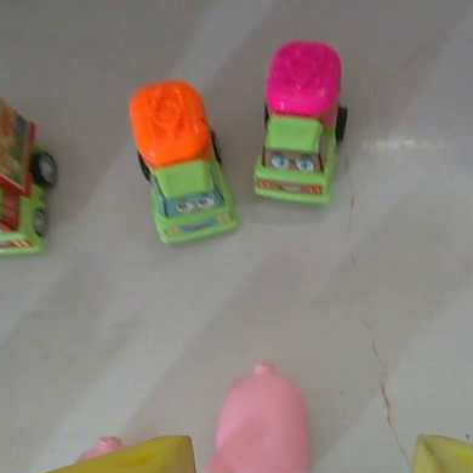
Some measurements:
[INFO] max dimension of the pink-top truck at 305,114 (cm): 5.5
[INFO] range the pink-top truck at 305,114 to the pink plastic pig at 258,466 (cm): 11.6
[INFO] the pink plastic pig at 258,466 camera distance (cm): 14.6
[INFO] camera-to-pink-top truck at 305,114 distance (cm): 16.2
